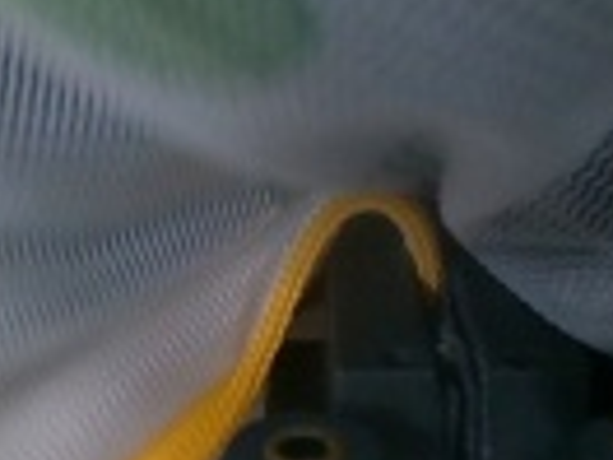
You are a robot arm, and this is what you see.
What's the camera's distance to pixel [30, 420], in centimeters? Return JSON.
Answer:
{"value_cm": 10.4}
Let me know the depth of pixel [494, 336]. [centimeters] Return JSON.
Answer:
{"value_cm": 8.2}
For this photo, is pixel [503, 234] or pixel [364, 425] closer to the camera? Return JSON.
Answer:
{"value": "pixel [364, 425]"}
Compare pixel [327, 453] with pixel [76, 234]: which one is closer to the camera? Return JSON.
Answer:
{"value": "pixel [327, 453]"}
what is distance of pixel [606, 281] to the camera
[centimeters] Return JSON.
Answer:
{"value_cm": 8.3}
